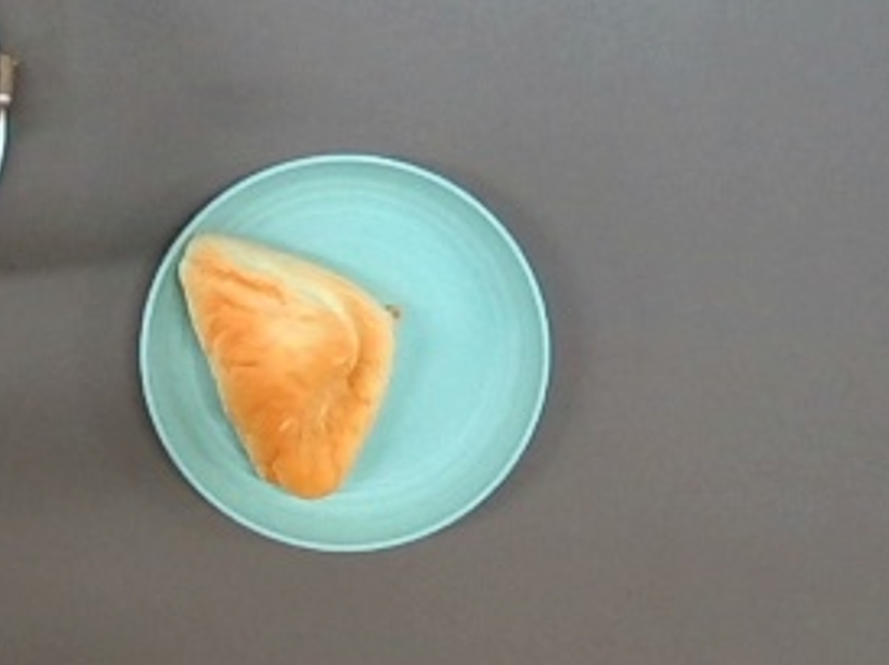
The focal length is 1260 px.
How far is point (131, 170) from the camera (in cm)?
61.6
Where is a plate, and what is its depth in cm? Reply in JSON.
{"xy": [384, 222], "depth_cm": 61.2}
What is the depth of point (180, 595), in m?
0.654
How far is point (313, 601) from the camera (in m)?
0.654
